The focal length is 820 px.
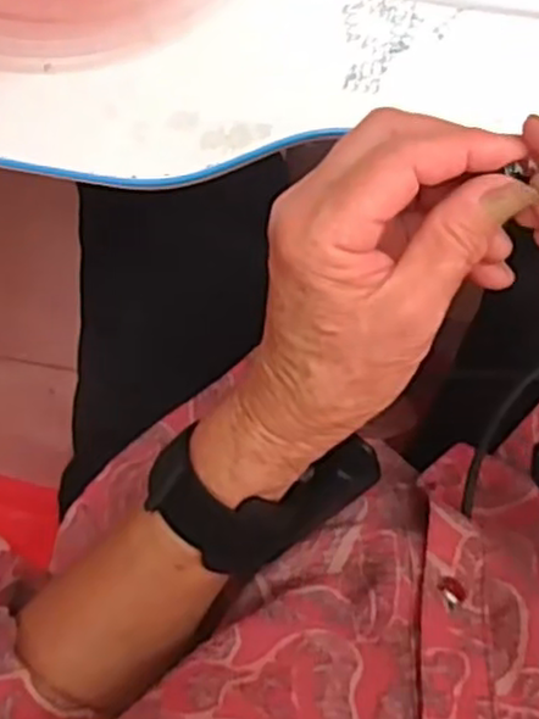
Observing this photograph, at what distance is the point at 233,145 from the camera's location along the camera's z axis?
360mm

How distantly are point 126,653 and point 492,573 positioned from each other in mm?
158

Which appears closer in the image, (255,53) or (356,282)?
(356,282)

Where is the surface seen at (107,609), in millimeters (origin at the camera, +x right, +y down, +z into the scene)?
(-61, 92, 340)

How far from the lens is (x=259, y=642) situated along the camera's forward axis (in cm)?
33.9

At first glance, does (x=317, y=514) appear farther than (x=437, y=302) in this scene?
Yes

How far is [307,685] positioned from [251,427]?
0.095m

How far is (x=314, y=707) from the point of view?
319 mm

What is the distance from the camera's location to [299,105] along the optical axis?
0.359 metres

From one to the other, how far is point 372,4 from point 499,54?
6.3 cm

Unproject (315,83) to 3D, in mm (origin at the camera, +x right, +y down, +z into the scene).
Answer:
(21, -126, 357)

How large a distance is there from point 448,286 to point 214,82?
154mm

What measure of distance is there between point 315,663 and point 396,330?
0.135m

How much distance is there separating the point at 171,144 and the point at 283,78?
0.196ft

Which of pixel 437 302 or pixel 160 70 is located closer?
pixel 437 302

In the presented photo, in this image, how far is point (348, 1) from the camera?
13.76 inches

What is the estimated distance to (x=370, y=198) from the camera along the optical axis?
269 millimetres

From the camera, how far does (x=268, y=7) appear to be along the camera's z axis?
35.3 cm

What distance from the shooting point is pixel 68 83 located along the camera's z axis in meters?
0.360

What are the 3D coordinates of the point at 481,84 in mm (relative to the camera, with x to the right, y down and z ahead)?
(97, -126, 359)

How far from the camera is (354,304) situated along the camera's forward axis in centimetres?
27.9
